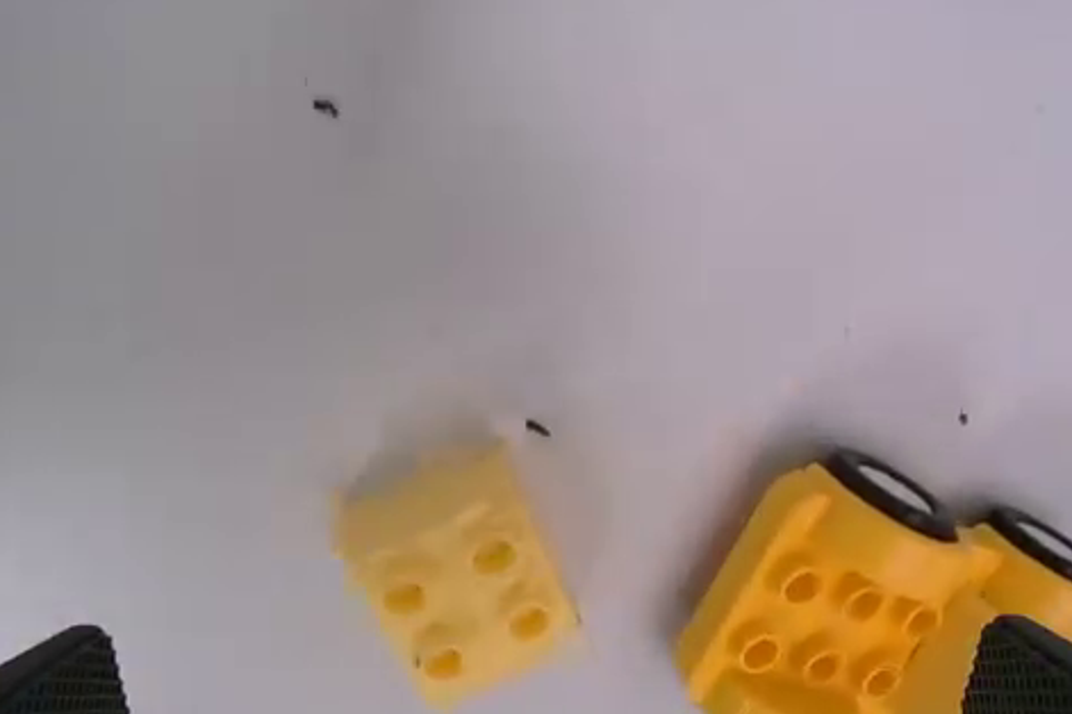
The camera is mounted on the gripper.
For the square four-stud brick, the width is 3 cm.
